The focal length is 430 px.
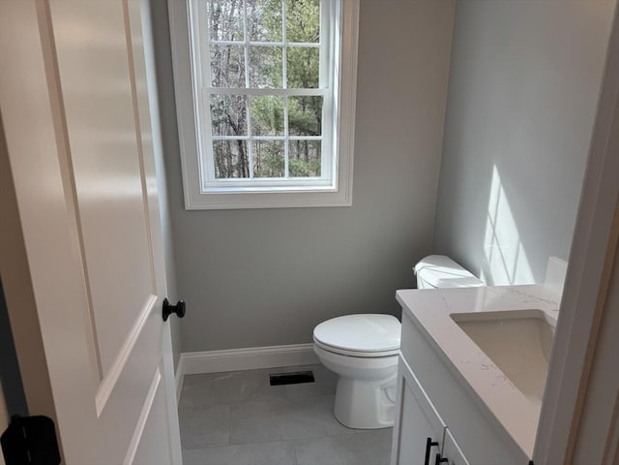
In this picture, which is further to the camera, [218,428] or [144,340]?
[218,428]

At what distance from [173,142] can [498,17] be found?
61.2 inches

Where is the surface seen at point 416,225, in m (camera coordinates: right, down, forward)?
(0.61, -0.04, 2.42)

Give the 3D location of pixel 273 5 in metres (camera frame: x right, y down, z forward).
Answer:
(-0.18, -1.13, 2.13)

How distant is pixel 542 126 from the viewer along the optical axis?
1504 mm

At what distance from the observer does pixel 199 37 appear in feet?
6.96

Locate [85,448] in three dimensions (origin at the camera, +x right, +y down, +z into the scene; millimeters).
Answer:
(-341, 328, 649)

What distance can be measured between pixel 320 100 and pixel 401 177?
0.61 metres

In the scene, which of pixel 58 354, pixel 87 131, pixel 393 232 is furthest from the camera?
pixel 393 232

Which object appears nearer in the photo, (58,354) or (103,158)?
(58,354)

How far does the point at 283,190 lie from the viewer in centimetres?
226

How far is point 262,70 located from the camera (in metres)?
2.21

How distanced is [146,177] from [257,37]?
1.40 metres

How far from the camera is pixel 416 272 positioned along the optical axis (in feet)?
7.00

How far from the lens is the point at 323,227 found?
7.72 ft

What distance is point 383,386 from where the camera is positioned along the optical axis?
202cm

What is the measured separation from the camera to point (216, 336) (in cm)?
243

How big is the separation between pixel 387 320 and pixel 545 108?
1.18m

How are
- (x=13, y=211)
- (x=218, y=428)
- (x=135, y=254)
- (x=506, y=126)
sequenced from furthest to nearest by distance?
(x=218, y=428)
(x=506, y=126)
(x=135, y=254)
(x=13, y=211)

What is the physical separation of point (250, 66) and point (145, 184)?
1366 millimetres

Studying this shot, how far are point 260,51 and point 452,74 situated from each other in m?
0.99

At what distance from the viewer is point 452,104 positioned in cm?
218
